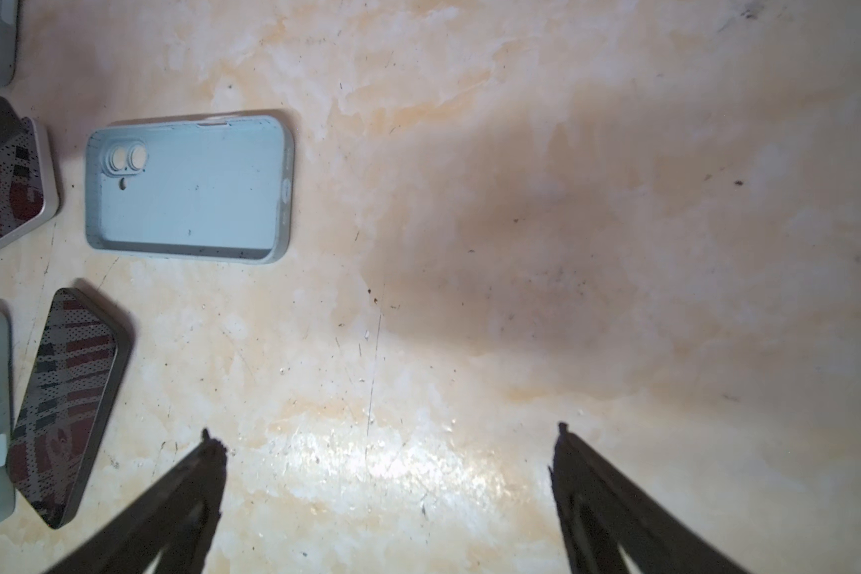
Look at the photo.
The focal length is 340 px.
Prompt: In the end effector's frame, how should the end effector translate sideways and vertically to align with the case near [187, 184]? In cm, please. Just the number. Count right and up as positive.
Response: (-12, 4)

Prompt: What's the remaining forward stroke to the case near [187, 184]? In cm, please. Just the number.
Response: 14

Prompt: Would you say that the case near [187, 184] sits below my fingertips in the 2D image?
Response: no

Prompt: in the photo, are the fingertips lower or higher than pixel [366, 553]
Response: higher

